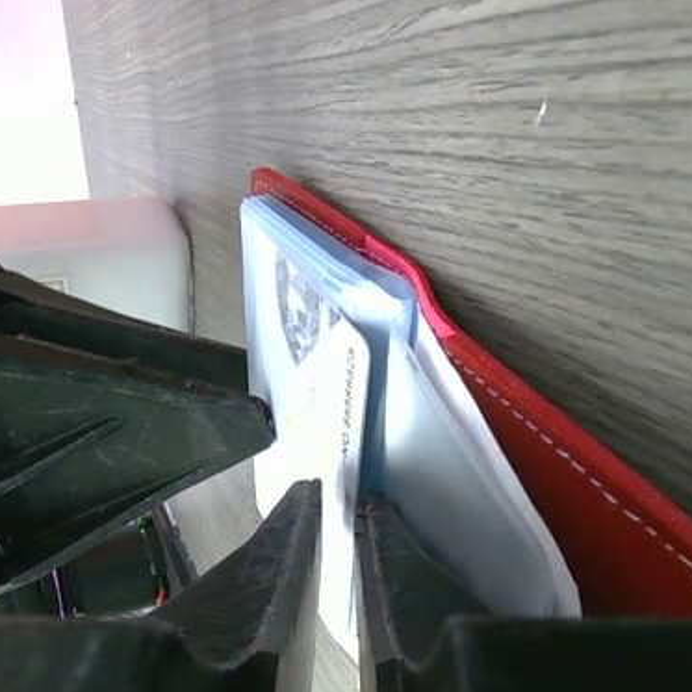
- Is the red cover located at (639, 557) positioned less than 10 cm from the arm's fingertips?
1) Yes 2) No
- 1) Yes
